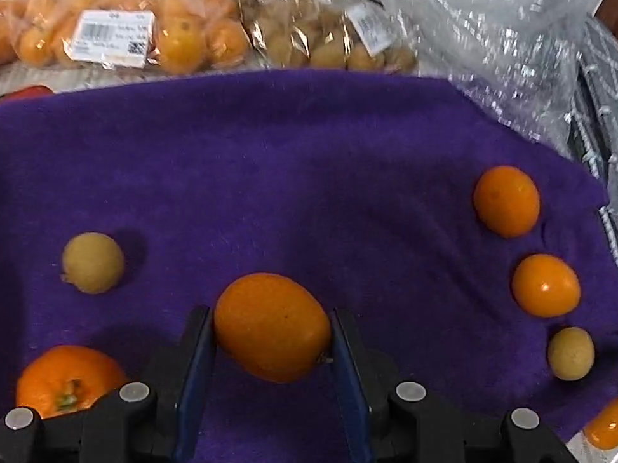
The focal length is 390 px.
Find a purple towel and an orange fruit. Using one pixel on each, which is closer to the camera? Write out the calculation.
Purple towel: at (338, 183), depth ≈ 19.9 cm
Orange fruit: at (268, 321), depth ≈ 10.3 cm
Comparison: 10.3 < 19.9
Closer to the camera: orange fruit
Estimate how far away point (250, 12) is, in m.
0.246
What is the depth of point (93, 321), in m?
0.144
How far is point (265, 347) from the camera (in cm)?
10.1
